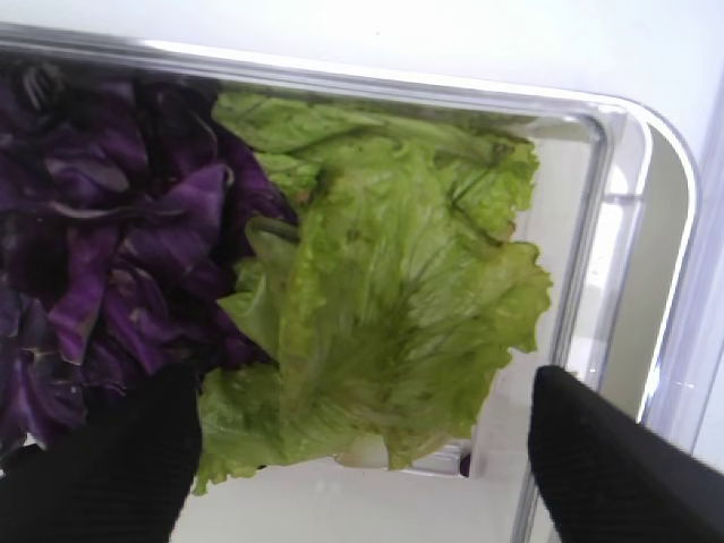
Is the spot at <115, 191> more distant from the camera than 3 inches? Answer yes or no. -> Yes
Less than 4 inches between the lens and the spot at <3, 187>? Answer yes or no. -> No
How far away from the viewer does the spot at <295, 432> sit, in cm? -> 17.7 centimetres
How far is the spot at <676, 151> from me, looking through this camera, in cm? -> 15.2 centimetres
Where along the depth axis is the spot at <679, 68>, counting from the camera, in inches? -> 6.5 inches
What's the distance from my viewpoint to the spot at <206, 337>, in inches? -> 6.9 inches
